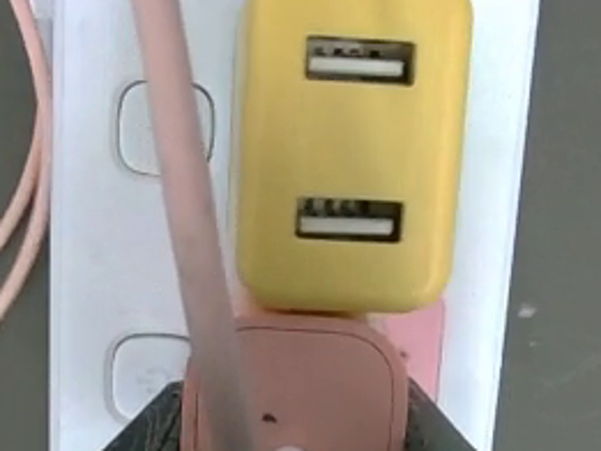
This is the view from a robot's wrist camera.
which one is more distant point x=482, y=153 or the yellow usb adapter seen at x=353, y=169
point x=482, y=153
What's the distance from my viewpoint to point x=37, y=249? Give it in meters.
approx. 0.178 m
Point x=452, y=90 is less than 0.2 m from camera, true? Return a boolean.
true
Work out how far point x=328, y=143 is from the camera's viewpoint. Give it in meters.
approx. 0.105 m
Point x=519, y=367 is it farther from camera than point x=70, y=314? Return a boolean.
true
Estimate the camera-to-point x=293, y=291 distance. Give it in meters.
approx. 0.109 m
